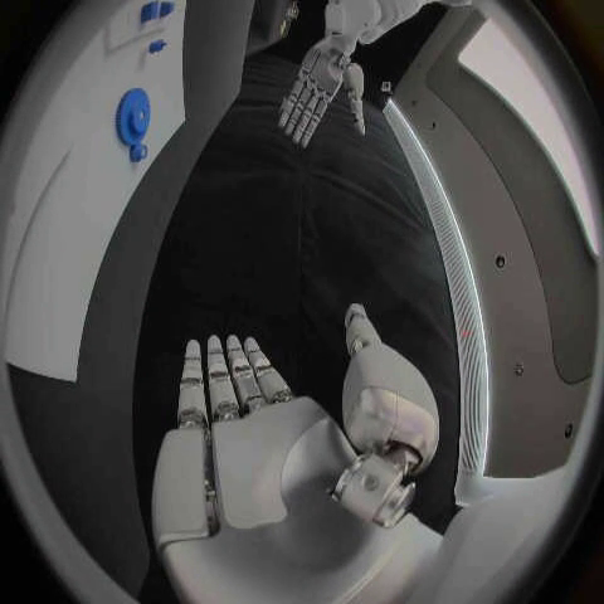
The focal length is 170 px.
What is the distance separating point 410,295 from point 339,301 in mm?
509

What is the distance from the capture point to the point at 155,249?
0.257 meters

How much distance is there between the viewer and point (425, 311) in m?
0.864

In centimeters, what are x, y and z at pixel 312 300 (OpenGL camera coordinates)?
(6.0, 0.3, -66.7)

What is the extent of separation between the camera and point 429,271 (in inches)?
38.80

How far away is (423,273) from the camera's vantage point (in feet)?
3.117

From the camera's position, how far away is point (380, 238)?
35.64 inches

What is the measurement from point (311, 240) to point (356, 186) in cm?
57.5

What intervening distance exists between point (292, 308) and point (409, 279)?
2.456 feet

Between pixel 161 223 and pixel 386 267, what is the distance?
96.8 centimetres

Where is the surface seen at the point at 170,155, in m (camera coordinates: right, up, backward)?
(-0.242, 0.222, -0.221)

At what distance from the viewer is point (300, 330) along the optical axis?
24.32 inches

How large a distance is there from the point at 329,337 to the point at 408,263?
2.340 ft

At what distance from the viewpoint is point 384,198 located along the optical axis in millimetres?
1061

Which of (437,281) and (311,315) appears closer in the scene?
(311,315)

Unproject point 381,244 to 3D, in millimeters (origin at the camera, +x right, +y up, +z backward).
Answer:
(491, 262, -891)

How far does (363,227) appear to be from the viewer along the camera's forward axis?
885mm

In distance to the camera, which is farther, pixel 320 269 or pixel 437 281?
pixel 437 281

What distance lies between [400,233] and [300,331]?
909 millimetres

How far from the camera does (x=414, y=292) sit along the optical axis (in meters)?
0.870
